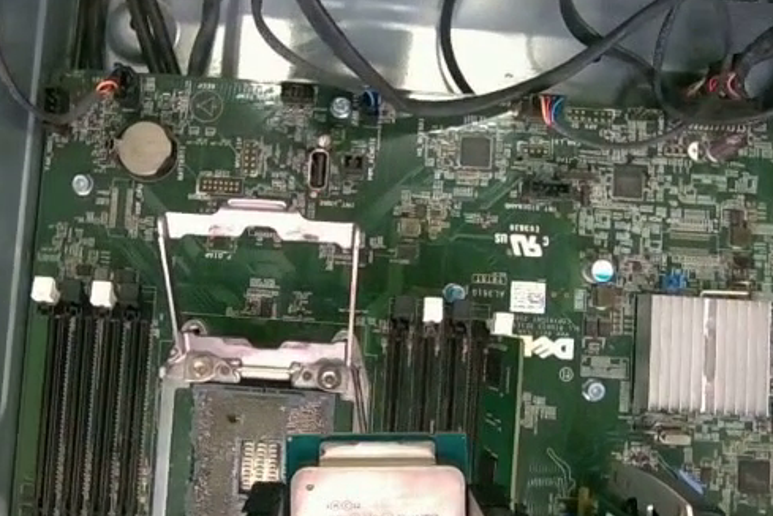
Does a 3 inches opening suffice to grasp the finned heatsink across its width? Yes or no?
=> yes
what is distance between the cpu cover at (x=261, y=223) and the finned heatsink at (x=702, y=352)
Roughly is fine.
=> 6 inches
